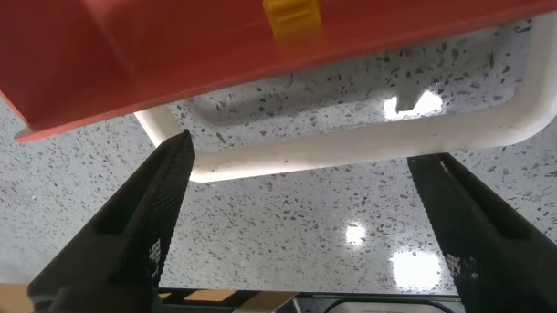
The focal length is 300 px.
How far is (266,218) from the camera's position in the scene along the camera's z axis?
20.4cm

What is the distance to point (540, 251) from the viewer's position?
0.217 ft

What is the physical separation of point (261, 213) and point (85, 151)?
0.421 feet

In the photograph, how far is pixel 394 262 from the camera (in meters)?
0.203

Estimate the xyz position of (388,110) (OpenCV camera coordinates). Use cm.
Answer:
(5.3, -2.2, 14.1)

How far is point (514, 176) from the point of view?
0.147 m

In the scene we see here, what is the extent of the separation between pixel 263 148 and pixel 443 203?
7.0 cm

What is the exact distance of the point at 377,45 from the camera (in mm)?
78

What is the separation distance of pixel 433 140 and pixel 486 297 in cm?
5.0

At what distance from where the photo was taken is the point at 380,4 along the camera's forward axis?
0.109 meters

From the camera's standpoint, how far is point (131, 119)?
0.579 ft

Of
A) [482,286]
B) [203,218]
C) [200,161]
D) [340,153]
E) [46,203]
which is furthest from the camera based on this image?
[46,203]

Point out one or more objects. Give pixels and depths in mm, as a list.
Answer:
- handle bar (372,138): 110 mm

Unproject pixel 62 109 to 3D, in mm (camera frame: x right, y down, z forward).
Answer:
(-89, -19, 121)

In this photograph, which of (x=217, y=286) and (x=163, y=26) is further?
(x=217, y=286)

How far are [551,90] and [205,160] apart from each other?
13.1 cm

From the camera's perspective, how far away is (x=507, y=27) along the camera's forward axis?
0.368 feet

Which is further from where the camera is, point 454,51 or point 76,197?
point 76,197
